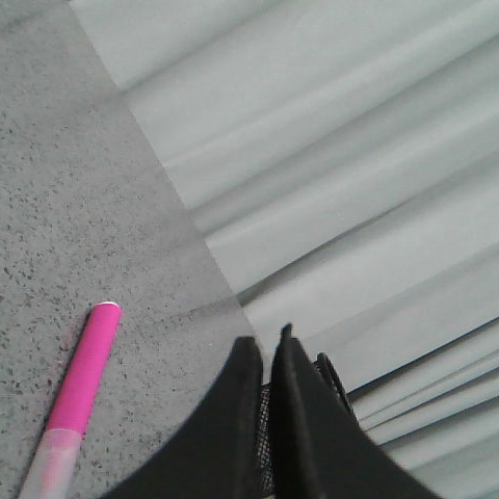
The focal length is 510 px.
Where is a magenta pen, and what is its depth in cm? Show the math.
Location: (83, 386)
Opposite edges: (56, 397), (92, 409)
Apparent size = sqrt((92 - 56)**2 + (409 - 397)**2) = 38 px
Actual size ~ 1.6 cm
Depth = focal length * actual size / apparent size = 510 * 1.6 / 38 = 21.5 cm
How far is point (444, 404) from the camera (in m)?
0.810
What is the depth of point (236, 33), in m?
0.586
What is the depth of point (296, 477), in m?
0.072
